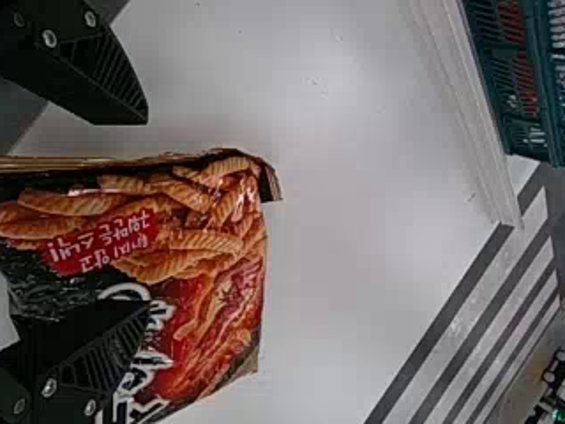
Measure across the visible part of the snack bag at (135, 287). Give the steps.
True span ≈ 14.8 cm
Endpoints: (12, 291), (262, 284)
Span in the image = √((262 - 12)² + (291 - 284)²) = 250 px
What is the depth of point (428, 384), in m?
3.13
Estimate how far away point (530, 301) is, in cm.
416.1
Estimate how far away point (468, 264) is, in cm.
61.1
